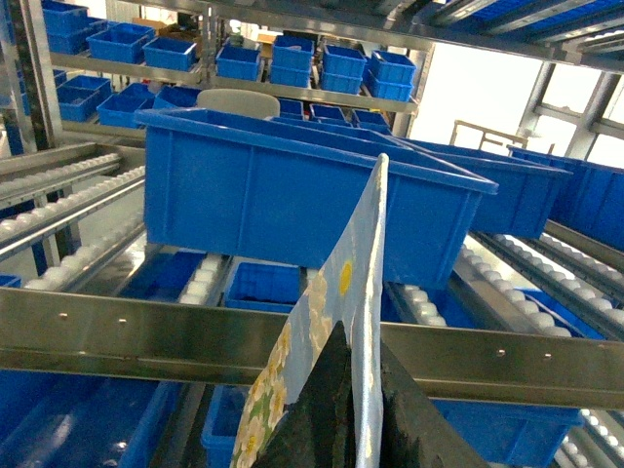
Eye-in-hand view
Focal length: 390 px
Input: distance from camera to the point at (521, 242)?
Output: 97.8 cm
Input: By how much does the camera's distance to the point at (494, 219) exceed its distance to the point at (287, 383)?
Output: 72.3 cm
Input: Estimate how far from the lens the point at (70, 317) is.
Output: 39.6 cm
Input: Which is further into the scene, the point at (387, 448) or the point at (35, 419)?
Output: the point at (35, 419)
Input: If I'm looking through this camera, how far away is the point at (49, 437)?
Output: 86.3 cm
